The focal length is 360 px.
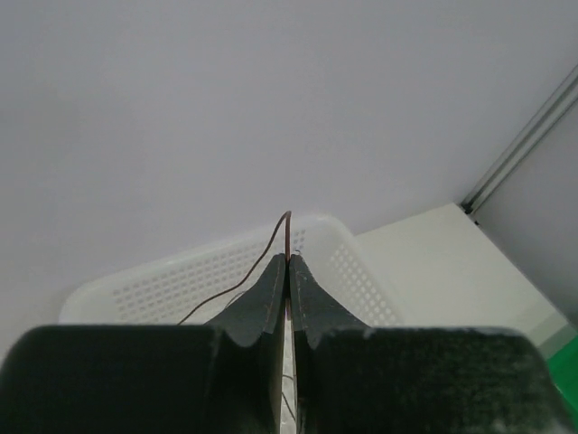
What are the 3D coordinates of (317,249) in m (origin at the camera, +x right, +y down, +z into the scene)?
(0.056, 0.033, 0.521)

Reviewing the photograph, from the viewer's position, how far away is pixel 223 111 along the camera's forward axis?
0.30m

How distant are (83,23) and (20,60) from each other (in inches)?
1.66

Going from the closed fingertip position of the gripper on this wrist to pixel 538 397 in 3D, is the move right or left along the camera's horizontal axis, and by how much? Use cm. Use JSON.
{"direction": "right", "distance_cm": 2.3}

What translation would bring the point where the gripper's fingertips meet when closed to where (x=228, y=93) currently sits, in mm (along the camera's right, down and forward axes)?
(-39, -126, 139)

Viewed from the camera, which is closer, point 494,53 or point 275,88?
point 275,88

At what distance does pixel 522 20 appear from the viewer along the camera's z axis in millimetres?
383

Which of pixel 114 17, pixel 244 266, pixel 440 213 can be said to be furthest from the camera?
pixel 440 213

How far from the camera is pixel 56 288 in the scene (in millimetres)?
379

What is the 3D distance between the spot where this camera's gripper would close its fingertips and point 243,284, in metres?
0.37

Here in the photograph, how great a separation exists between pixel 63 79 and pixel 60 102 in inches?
0.68

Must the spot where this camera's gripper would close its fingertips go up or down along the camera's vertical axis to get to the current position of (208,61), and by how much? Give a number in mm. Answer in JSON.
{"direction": "up", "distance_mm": 139}

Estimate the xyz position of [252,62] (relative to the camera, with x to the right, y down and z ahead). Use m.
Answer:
(-0.020, -0.128, 0.276)

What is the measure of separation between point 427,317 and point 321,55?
427 millimetres

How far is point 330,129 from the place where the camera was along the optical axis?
38.1 cm

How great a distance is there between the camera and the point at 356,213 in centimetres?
56.7

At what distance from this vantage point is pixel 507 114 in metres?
0.54

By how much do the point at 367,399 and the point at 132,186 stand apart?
325 millimetres

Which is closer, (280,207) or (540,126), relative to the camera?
(280,207)

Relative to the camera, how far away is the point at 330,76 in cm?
32.3

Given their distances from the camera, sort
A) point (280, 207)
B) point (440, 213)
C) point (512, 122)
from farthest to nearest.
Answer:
point (440, 213), point (512, 122), point (280, 207)

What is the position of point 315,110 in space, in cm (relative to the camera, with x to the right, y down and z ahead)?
(3.6, -11.5, 34.8)

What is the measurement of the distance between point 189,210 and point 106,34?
190mm

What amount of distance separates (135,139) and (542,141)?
2.249 feet

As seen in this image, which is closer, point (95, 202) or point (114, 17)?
point (114, 17)

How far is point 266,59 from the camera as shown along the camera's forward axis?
279mm

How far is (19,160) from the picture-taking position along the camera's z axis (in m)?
0.25
